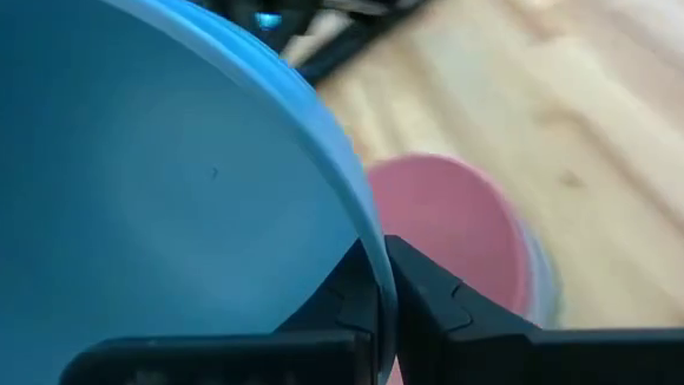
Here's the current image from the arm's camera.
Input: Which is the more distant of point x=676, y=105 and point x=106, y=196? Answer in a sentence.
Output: I'd go with point x=676, y=105.
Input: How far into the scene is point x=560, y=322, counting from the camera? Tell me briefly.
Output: Roughly 0.328 metres from the viewpoint.
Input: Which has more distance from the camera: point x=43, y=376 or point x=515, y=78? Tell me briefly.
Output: Point x=515, y=78.
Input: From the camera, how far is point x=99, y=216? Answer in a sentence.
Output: I'd say 0.139 metres.
